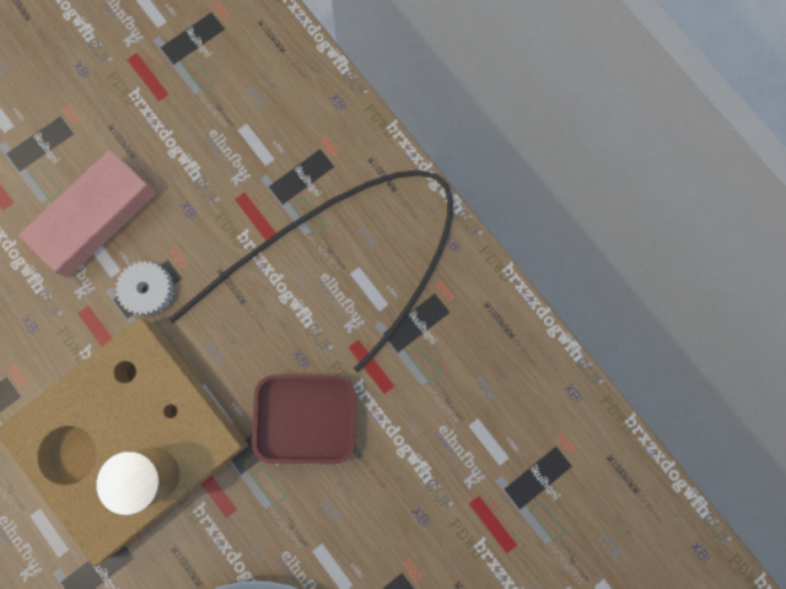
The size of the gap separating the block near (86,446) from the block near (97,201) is 7.6 cm.
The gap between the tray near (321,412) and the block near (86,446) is 0.6 cm.
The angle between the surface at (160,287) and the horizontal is 1°.
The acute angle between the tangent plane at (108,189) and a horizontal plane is 0°.
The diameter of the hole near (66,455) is 4.6 cm.
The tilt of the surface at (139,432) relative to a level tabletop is 0°.
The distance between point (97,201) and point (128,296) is 8.3 cm.
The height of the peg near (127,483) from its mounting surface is 5.7 cm.
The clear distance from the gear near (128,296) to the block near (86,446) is 0.5 cm.
